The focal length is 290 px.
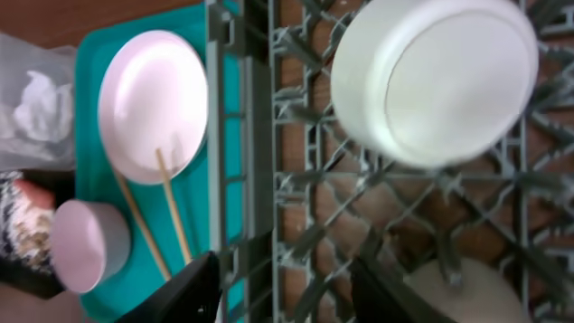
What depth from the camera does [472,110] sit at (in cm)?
16.1

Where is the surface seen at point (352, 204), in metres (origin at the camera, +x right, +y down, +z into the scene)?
(0.060, 0.039, 0.272)

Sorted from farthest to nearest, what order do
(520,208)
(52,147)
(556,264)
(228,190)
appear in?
1. (52,147)
2. (228,190)
3. (520,208)
4. (556,264)

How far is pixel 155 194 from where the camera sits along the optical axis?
1.242 feet

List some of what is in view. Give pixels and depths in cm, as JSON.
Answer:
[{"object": "bowl", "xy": [432, 75], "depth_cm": 15.2}]

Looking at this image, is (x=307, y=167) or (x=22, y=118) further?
(x=22, y=118)

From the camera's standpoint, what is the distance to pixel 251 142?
0.255 m

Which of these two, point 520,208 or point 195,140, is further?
point 195,140

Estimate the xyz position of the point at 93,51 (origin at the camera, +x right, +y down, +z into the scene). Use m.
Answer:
(-0.282, -0.161, 0.421)

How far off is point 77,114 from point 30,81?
0.415ft

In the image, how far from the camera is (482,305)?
153 millimetres

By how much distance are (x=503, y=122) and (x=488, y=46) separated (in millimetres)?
45

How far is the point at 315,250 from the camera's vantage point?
0.288 meters

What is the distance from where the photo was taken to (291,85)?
0.296 meters

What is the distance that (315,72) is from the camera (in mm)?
280

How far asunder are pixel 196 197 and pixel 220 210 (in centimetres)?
14.3

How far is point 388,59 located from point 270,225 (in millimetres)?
190

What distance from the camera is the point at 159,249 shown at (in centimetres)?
37.7
